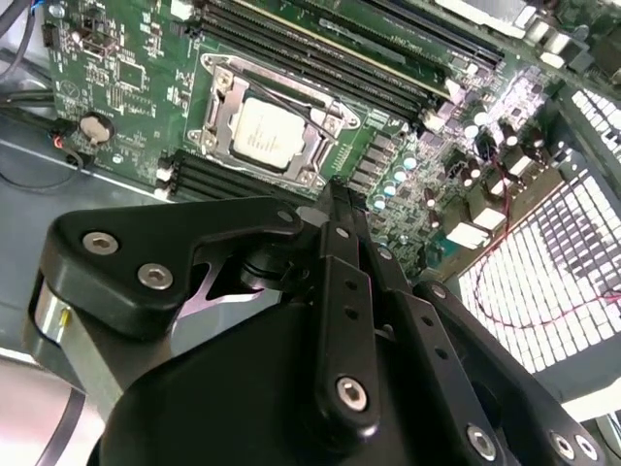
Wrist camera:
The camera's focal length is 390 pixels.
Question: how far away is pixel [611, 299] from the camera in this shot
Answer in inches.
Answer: 6.5 inches, roughly.

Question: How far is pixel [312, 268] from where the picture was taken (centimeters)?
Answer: 10.3 centimeters, roughly.

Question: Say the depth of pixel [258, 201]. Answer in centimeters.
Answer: Looks like 11.3 centimeters.

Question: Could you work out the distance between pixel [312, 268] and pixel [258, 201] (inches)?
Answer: ~1.0 inches

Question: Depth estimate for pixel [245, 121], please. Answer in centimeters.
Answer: Looks like 24.3 centimeters.

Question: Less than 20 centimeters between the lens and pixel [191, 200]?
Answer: No.

